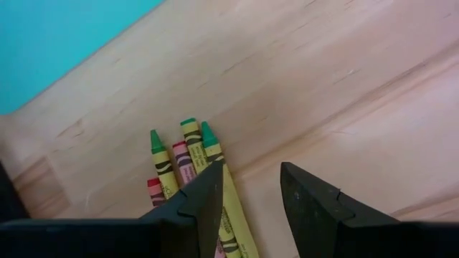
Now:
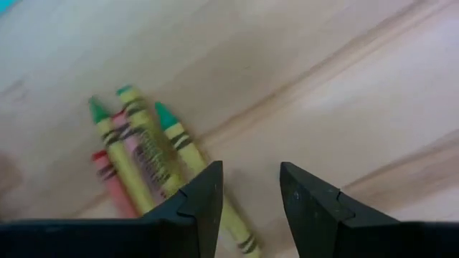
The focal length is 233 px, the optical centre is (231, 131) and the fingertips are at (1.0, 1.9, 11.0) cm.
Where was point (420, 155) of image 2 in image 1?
[439, 200]
